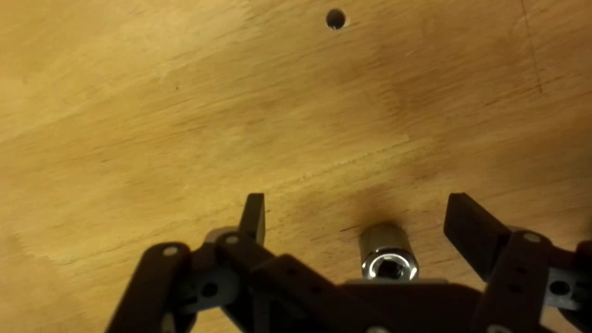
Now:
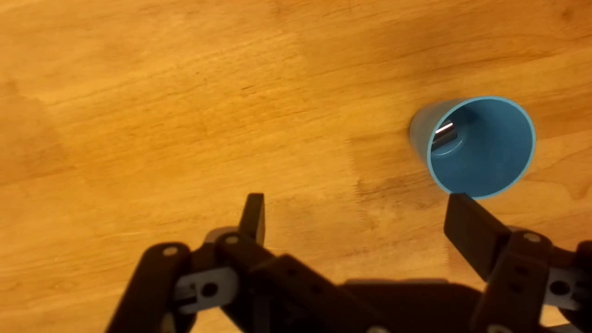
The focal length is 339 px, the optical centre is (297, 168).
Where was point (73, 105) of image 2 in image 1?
[85, 265]
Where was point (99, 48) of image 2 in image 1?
[112, 187]
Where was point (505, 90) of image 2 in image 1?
out of view
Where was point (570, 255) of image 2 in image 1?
on the gripper
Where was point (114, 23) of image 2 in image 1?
[130, 150]
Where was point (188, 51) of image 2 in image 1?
[244, 182]
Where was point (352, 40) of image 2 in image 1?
[539, 143]
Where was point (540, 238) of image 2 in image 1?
on the gripper
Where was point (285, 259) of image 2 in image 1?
on the gripper
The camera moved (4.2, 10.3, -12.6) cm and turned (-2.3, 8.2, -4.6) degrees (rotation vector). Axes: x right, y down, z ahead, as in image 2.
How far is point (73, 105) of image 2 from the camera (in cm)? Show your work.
Same point in image 1: (85, 265)
Lens distortion: small
Corrected for the turn = (85, 265) rotated by (2.3, -8.2, 4.6) degrees = (5, 239)
Parallax in y = 239 - 105 = 134 px
Pixels from centre = 239 - 168 = 71 px
Depth = (focal length × move down - pixels from centre × move ahead) / parallax = (339 × 10.3 - 71 × (-12.6)) / 134 = (3491.7 - (-894.6)) / 134 = 4386.3 / 134 = 32.7 cm
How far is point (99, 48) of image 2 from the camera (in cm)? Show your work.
Same point in image 1: (112, 187)
Lens distortion: small
Corrected for the turn = (112, 187) rotated by (2.3, -8.2, 4.6) degrees = (43, 156)
Parallax in y = 156 - 48 = 108 px
Pixels from centre = 156 - 168 = -12 px
Depth = (focal length × move down - pixels from centre × move ahead) / parallax = (339 × 10.3 - (-12) × (-12.6)) / 108 = (3491.7 - 151.2) / 108 = 3340.5 / 108 = 30.9 cm
